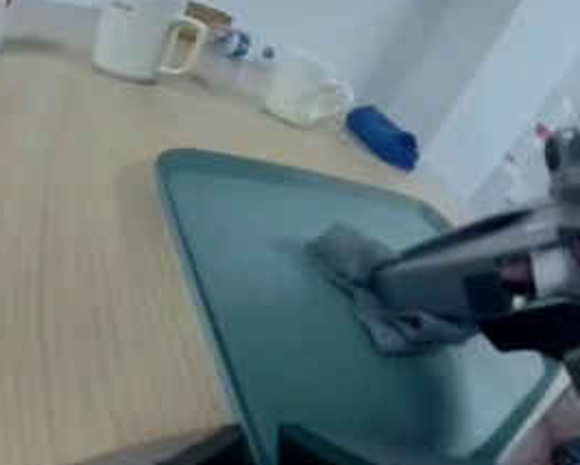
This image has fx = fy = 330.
### Report the depth value at point 439,105. Give it in m.
1.063

### Give me the direct distance from point 112,376 to point 68,1. Give it in m.
0.921

### If I drew a straight line from point 16,12 to point 456,418, how long would it be in m?
0.801

### Point 439,105 from point 230,363, distance in m?
1.180

### Between point 230,363 and point 16,12, which is further from where the shot was taken?
point 16,12

### Pick the nearer of point 68,1 and point 53,114.
point 53,114

### Which is further into the scene, point 112,376 or point 456,418?
point 456,418

